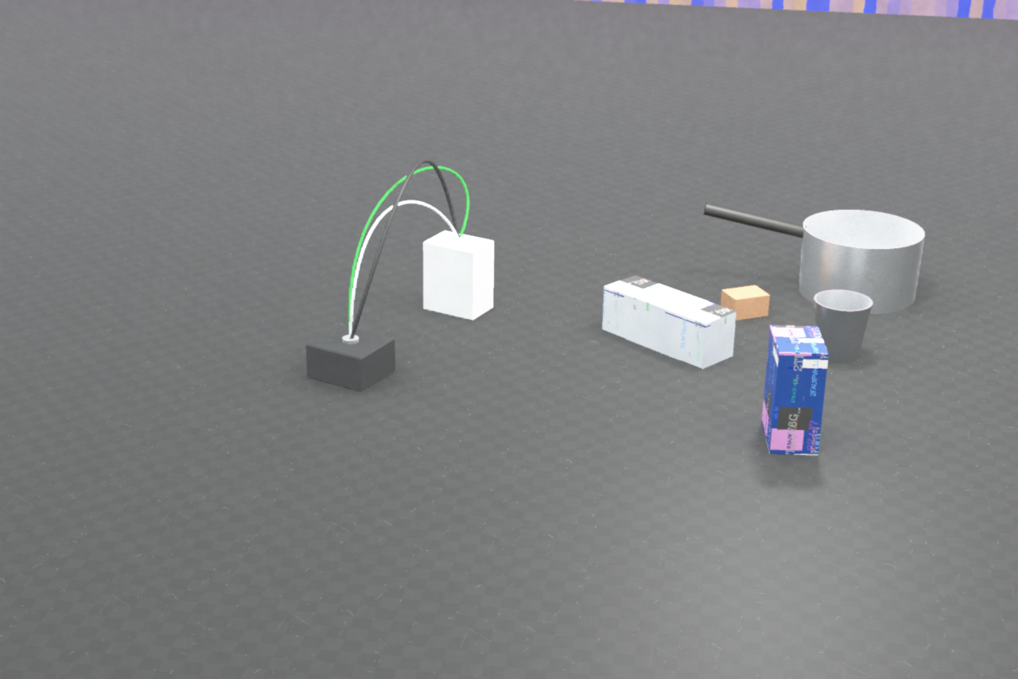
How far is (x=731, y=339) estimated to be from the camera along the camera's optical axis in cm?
243.0

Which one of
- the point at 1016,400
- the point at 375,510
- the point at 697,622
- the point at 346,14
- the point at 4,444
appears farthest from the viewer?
the point at 346,14

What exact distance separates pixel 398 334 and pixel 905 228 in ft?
2.93

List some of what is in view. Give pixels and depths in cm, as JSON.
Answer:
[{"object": "pot", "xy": [848, 263], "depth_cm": 259.0}]

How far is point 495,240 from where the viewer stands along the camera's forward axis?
2919 millimetres

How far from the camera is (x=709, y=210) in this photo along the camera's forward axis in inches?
105.22

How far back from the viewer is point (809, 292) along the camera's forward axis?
2664 millimetres

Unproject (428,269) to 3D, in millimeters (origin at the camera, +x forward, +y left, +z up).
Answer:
(2570, 130, 114)

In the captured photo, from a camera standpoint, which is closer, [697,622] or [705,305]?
[697,622]

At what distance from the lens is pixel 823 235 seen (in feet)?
9.04

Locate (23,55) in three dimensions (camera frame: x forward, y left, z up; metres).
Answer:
(4.199, 1.282, 0.751)

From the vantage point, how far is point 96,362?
2388 mm

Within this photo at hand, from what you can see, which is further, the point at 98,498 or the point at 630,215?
the point at 630,215

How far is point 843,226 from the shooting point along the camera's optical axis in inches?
108.68

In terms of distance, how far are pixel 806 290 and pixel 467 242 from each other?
583 millimetres

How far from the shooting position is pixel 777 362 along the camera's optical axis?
209.8 cm

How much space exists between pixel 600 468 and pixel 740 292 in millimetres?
610

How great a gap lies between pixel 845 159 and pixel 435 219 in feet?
3.19
